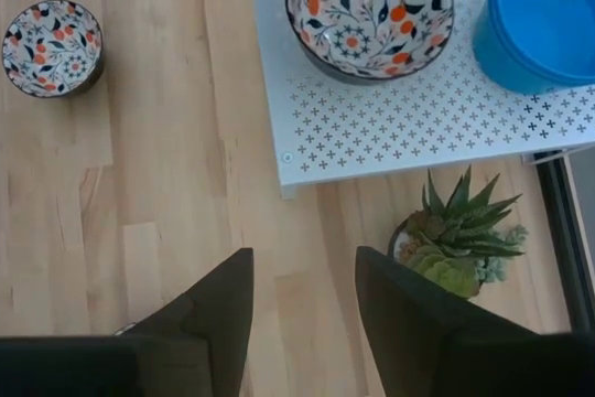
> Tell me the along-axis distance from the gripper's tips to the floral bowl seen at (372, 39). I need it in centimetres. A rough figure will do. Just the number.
24
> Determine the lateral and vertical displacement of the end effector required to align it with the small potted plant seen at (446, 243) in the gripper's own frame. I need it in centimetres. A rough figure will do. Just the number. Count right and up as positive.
16, -10
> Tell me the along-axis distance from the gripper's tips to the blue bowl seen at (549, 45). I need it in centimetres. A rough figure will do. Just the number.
23
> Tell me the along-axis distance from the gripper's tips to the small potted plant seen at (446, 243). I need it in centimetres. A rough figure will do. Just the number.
21
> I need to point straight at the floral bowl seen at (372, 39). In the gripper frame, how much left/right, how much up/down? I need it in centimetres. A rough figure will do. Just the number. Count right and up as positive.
7, 8
